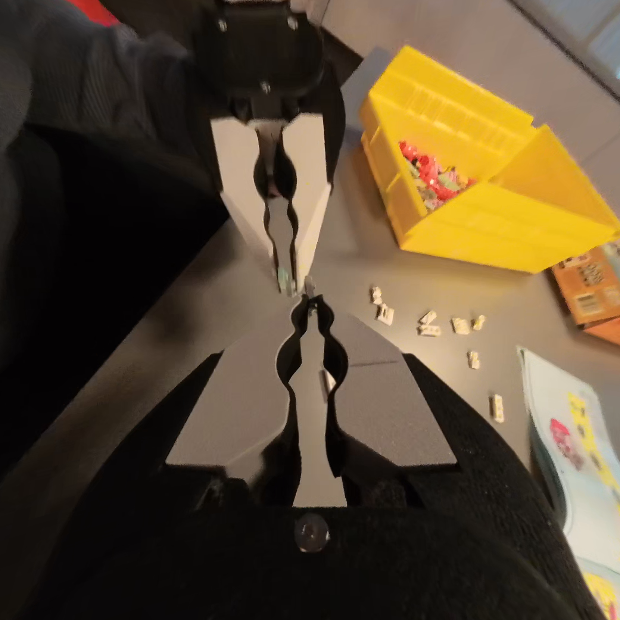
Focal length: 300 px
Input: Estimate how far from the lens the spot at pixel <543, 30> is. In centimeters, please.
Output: 207.8
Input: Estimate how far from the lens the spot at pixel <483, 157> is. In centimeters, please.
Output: 47.7
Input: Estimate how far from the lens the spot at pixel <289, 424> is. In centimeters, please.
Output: 7.3
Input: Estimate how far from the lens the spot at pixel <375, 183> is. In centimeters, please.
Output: 38.2
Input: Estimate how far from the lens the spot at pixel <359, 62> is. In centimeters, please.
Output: 244.6
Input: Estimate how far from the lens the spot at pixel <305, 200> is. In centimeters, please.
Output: 17.6
